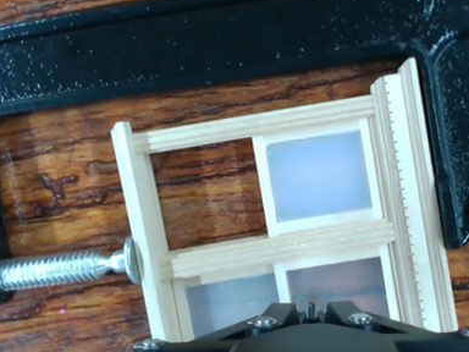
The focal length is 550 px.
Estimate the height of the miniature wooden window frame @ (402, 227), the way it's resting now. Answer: 24 millimetres.
